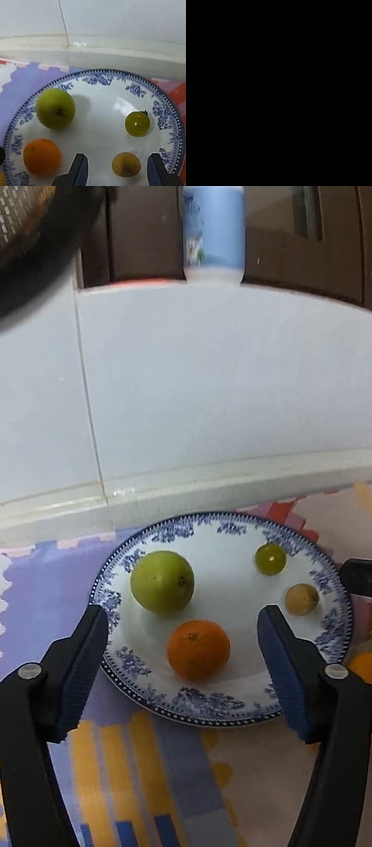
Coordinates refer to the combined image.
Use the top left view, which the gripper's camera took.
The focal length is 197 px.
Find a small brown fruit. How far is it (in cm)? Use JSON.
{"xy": [126, 164], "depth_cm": 17.3}
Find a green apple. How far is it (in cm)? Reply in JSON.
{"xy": [54, 108], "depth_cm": 21.5}
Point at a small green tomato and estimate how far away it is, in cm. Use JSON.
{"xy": [137, 123], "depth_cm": 21.2}
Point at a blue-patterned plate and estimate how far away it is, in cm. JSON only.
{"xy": [102, 110], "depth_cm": 25.4}
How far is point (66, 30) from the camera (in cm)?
28.0
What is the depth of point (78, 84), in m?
0.282
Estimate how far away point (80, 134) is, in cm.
23.3
